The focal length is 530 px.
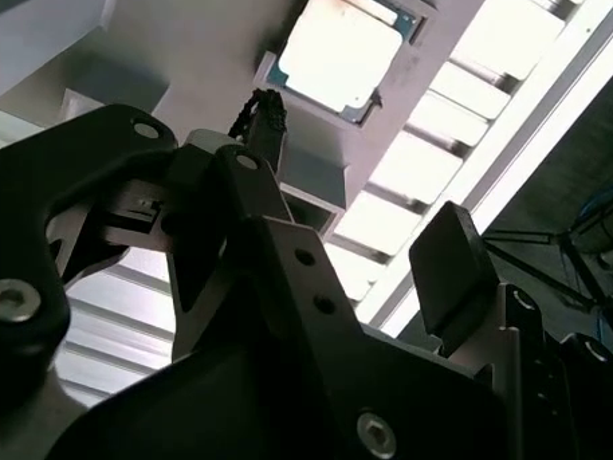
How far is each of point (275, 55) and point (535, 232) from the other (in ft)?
3.610

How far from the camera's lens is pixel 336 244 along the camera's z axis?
31.1cm

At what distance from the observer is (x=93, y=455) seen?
2.24 inches

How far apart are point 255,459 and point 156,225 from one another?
0.185ft

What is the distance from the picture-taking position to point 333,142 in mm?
263

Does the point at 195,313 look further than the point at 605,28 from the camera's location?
No

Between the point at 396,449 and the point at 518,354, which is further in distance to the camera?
the point at 518,354

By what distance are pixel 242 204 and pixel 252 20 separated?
15.7 cm

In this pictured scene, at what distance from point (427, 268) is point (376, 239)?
16.0cm

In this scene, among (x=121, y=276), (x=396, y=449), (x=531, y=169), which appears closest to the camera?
(x=396, y=449)

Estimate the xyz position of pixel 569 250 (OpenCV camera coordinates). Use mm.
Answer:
(582, 45, 1158)

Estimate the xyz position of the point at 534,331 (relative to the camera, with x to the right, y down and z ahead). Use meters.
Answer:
(0.046, 0.021, 0.107)

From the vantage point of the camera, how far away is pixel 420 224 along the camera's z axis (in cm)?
30.2

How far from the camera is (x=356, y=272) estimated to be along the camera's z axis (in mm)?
321

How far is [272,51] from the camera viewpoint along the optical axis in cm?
23.7

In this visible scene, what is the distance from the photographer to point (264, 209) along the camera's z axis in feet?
0.332

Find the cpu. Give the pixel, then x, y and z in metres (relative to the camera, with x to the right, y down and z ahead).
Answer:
(337, 51), at (0.013, -0.075, 0.220)

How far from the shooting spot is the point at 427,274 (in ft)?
0.478
